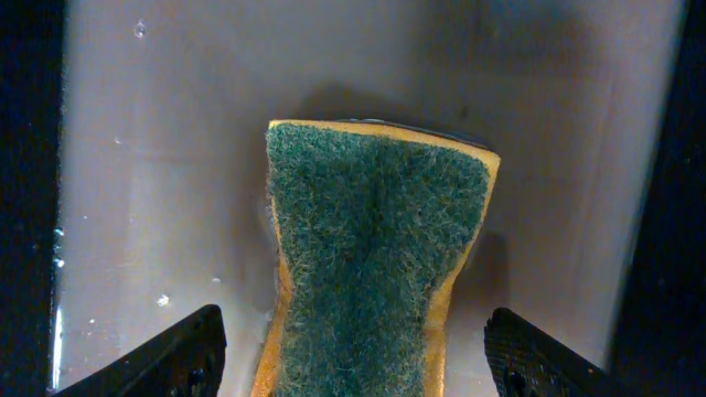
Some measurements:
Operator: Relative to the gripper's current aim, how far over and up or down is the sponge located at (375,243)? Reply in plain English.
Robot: To aim the arm at the sponge located at (375,243), jog it 0.2 in to the right and 1.0 in up.
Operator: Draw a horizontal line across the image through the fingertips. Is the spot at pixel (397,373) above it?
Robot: No.
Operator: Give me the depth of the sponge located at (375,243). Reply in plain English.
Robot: In this image, the depth of the sponge located at (375,243) is roughly 3.3 in.
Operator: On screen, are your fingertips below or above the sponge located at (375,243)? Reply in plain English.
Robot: In the photo, the fingertips are below the sponge located at (375,243).
